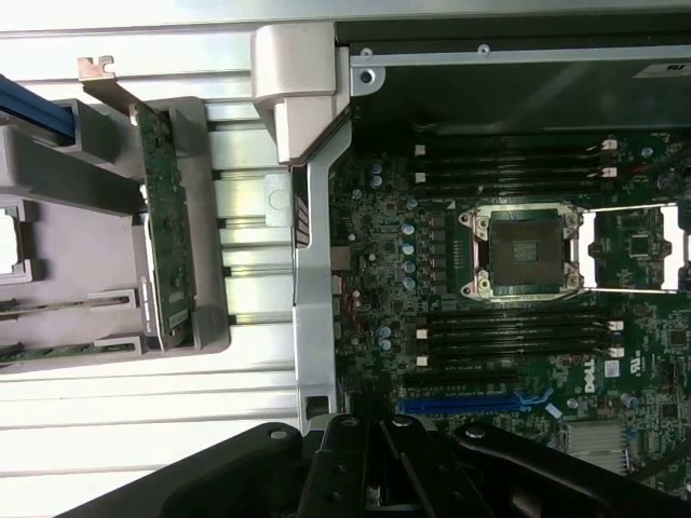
The camera's distance to the open processor socket at column 524, row 251 comes out to 32.9 cm.
In the comparison between the point at column 357, row 325 and the point at column 577, row 501, the closer to the camera is the point at column 577, row 501.
From where the picture was taken, the point at column 86, row 124 is about 30.7 cm away.
The point at column 151, row 124 is farther from the camera than the point at column 506, row 49 by 9.5 cm.
